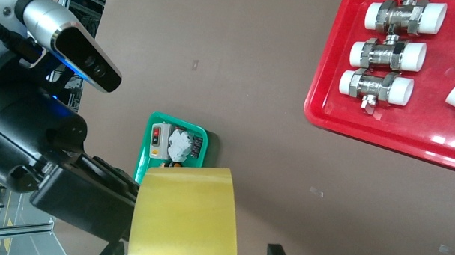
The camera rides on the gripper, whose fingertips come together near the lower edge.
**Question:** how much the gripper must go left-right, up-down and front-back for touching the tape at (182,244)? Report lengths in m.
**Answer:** Left by 0.008 m; up by 0.007 m; back by 0.003 m.

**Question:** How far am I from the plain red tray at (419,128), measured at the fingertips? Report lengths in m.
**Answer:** 0.440 m.

